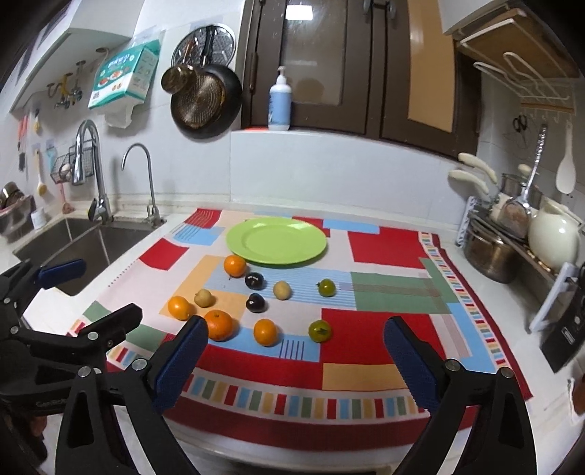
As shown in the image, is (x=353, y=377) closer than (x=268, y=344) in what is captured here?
Yes

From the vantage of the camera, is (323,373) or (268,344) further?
(268,344)

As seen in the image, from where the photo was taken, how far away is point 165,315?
0.28 metres

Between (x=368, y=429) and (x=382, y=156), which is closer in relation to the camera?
(x=368, y=429)

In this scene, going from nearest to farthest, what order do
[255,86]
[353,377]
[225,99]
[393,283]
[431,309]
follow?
[353,377], [431,309], [393,283], [225,99], [255,86]

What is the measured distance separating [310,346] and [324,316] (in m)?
0.06

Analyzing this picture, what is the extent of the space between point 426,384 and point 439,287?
411mm

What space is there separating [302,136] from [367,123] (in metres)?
0.20

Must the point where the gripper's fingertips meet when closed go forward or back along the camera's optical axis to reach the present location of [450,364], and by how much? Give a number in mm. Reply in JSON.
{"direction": "back", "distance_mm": 66}

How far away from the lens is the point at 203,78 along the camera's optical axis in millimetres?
416

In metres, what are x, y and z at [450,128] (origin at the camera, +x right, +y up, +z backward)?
(0.487, 0.386, -0.505)

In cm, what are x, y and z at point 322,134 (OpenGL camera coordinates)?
(6.8, 30.1, -52.2)

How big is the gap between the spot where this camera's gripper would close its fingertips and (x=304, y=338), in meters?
0.17

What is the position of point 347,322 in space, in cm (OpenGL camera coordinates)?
(7.5, -10.2, -30.8)

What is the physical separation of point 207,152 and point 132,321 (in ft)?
1.89

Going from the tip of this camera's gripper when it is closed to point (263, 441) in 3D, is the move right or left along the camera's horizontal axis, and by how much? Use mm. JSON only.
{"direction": "left", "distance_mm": 31}

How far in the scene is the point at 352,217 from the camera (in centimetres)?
59.8

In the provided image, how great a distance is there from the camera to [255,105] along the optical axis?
546 millimetres

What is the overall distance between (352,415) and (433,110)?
0.76m

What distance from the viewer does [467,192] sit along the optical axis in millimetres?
521

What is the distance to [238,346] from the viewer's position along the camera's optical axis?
0.26 meters

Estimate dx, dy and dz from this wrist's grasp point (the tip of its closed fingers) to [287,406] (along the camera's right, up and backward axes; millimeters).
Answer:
(-10, -124, -63)

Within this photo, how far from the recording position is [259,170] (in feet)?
1.90

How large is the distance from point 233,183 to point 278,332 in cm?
46.5

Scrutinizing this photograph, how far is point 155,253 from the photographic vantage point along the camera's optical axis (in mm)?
412

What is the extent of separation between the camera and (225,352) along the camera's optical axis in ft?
0.81

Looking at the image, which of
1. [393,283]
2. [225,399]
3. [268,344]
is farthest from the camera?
[393,283]
